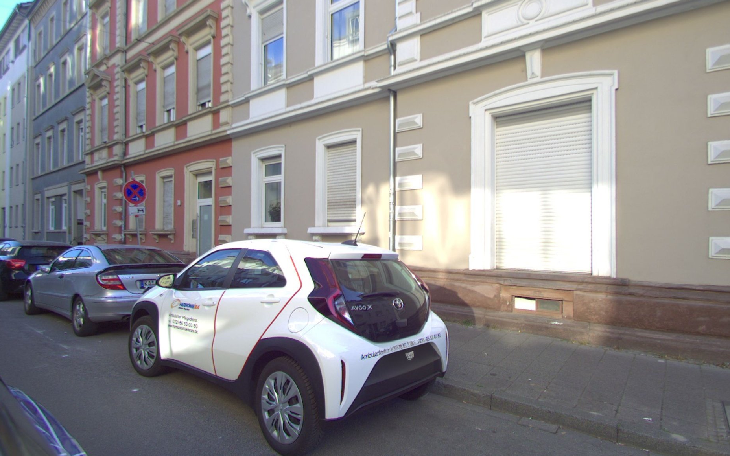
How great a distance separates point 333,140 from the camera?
8584 mm

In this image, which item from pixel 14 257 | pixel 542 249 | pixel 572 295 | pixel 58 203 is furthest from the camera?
pixel 58 203

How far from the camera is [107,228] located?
15.9 m

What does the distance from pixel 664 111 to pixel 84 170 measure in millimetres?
20073

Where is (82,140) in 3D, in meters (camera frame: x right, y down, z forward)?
(-14.07, -4.24, 19.24)

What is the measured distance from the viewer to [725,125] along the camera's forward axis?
4539 mm

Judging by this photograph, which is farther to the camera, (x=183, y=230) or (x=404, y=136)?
(x=183, y=230)

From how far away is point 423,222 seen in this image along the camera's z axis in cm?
694

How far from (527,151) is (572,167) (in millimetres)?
681

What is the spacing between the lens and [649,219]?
4980mm

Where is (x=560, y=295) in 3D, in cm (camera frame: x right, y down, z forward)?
(272, 91, 553)

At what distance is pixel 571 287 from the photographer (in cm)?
539

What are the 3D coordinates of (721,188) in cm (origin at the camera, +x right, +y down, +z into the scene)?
(405, -43, 456)

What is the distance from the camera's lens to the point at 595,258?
18.3ft

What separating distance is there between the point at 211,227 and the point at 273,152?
3.29m

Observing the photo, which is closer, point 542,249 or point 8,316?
point 542,249

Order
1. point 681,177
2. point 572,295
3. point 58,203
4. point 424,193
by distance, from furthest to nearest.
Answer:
point 58,203 > point 424,193 > point 572,295 > point 681,177

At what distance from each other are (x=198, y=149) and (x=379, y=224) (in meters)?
7.23

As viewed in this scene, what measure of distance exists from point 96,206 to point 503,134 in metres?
17.3

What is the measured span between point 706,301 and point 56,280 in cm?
938

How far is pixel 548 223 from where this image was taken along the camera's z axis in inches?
234

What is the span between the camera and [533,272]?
236 inches

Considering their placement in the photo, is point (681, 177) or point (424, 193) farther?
point (424, 193)
